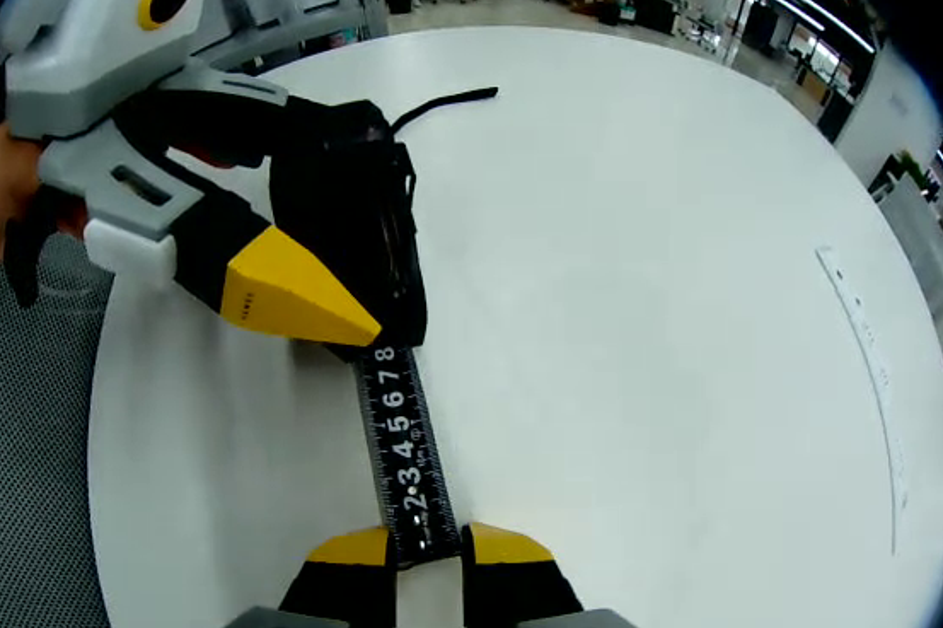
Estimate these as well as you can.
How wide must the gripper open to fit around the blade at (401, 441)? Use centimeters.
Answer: roughly 2 cm
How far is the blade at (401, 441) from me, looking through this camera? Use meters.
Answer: roughly 0.12 m
